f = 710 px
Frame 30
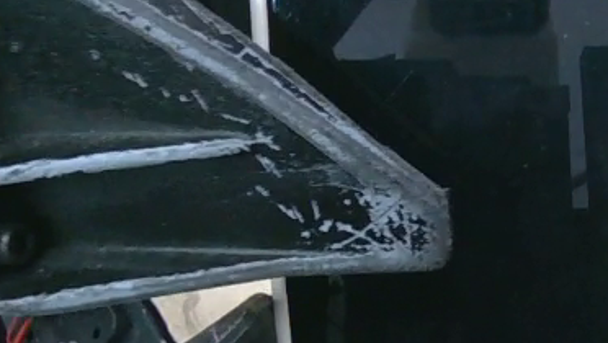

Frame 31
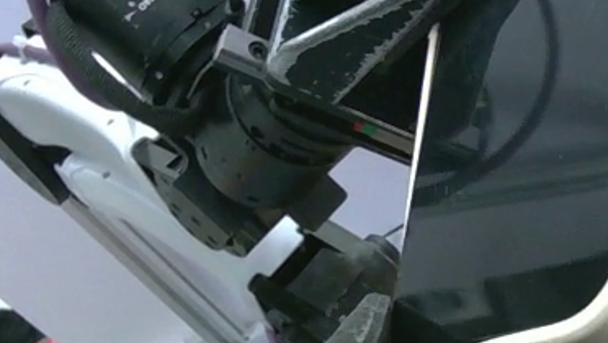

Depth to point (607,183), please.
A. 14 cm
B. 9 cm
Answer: B
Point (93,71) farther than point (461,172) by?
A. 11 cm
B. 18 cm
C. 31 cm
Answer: B
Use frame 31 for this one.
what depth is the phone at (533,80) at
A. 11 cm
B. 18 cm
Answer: A
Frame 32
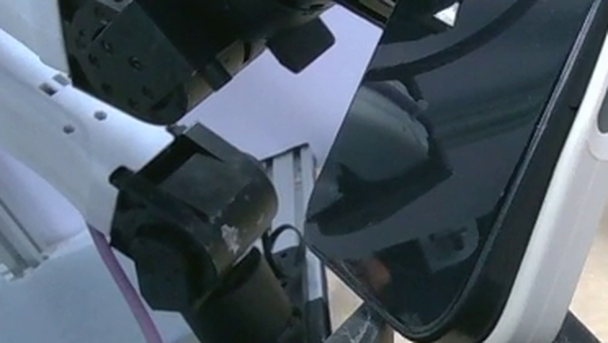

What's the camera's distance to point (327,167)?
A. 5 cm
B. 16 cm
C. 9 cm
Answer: B
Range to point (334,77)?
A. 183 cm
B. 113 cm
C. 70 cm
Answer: C
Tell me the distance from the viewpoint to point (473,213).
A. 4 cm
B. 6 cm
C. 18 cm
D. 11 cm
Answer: D
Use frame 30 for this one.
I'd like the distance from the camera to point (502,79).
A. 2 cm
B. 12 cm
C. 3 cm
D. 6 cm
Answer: B
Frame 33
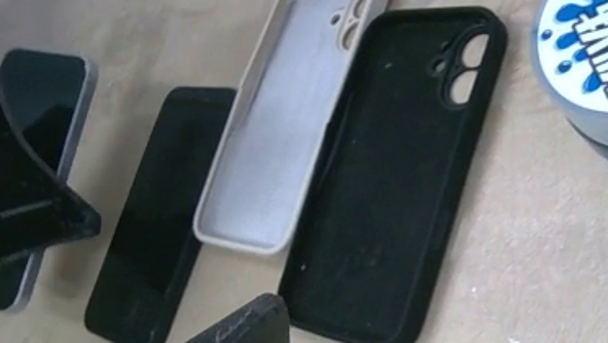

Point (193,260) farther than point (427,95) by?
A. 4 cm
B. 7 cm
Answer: B
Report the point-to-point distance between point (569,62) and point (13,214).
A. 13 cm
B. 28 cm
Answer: B
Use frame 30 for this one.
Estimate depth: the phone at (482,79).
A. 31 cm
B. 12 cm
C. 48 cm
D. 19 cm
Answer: B
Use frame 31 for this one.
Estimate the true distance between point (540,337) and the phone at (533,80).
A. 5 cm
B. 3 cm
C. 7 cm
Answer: A
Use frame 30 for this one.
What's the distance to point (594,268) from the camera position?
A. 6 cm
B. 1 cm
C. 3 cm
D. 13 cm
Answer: D
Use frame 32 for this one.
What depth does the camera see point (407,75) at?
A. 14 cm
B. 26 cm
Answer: A
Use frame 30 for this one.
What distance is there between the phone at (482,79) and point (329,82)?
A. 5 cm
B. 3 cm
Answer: B
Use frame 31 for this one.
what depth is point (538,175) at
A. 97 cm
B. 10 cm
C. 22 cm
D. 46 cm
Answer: B
